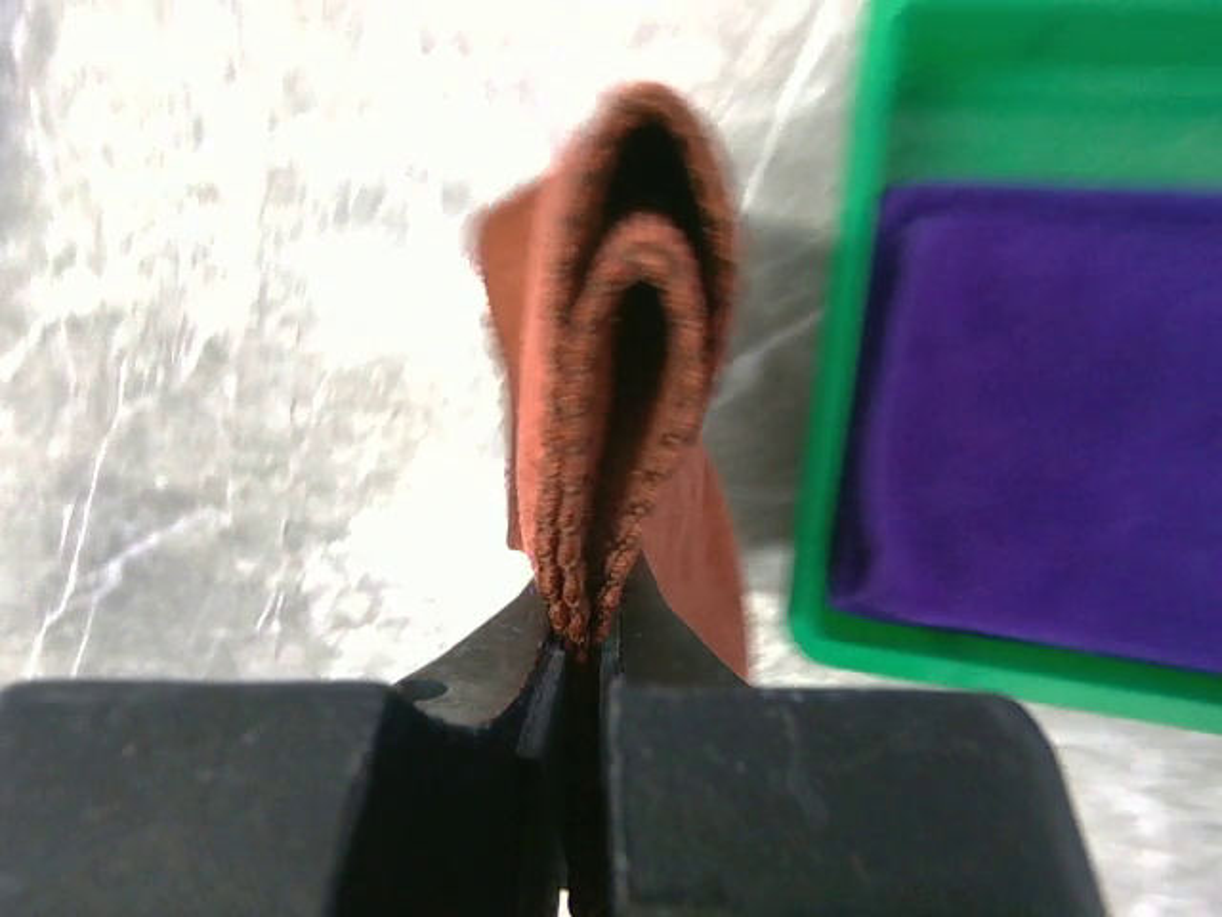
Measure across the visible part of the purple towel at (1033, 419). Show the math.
Actual size ≈ 16.1 cm
Endpoints: (1025, 639), (1042, 190)
Size in the image = √((1042 - 1025)² + (639 - 190)²) = 449 px
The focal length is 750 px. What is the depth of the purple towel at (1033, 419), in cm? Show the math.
Depth = focal length × actual size / size in the image = 750 × 16.1 / 449 = 26.9 cm
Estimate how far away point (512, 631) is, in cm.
9.3
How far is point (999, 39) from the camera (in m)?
0.268
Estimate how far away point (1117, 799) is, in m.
0.325
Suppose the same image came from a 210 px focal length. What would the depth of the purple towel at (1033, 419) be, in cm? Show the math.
Depth = focal length × actual size / size in the image = 210 × 16.1 / 449 = 7.5 cm
